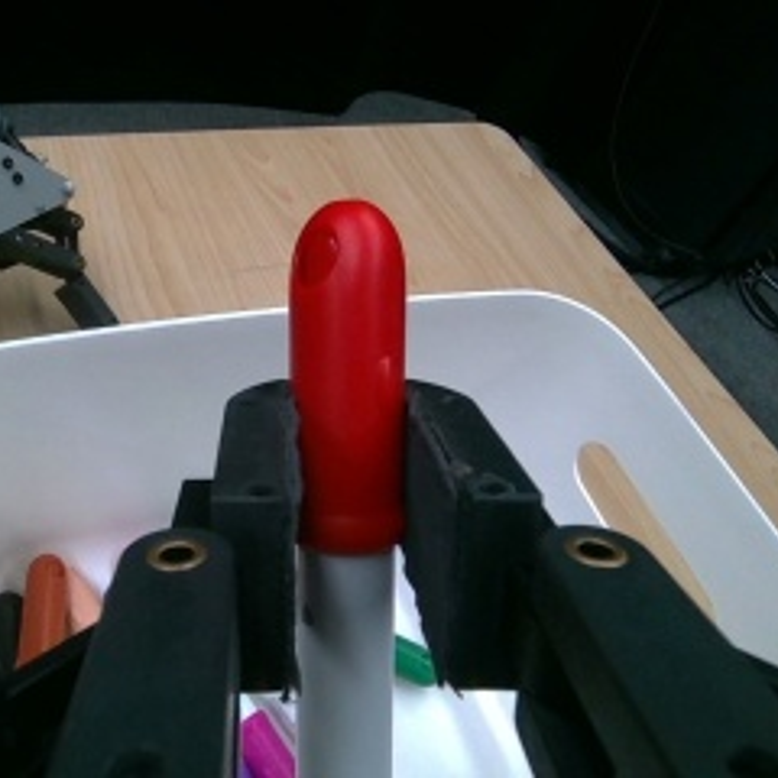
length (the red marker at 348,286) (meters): 0.047
